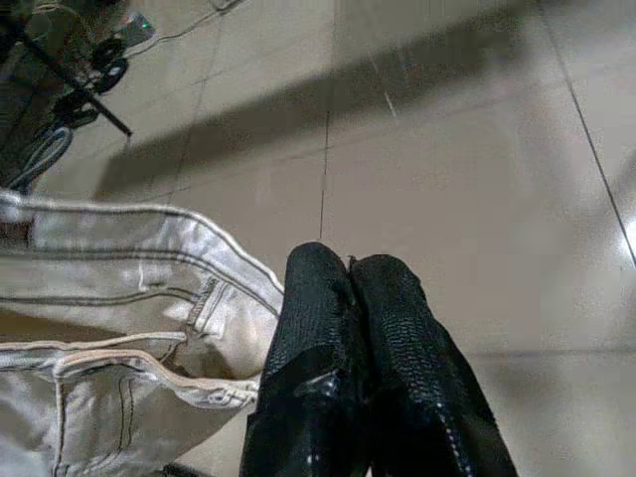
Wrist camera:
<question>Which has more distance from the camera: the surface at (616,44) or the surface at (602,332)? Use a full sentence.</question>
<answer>When the surface at (602,332) and the surface at (616,44) are compared by camera distance, the farther is the surface at (616,44).</answer>
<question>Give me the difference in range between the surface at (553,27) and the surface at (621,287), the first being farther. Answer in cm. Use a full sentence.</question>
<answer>The extra depth of the surface at (553,27) over the surface at (621,287) is 27.3 cm.</answer>
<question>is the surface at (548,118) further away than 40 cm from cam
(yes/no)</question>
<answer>Yes.</answer>
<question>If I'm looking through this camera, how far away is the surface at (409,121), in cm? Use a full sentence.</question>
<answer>The surface at (409,121) appears at a camera distance of 96.1 cm.</answer>
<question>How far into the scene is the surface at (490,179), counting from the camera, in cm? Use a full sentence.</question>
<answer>Measured from the camera, the surface at (490,179) is 80.5 cm away.</answer>
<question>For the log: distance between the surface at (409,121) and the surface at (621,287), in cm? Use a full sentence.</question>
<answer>The estimated distance from the surface at (621,287) to the surface at (409,121) is 56.0 cm.</answer>
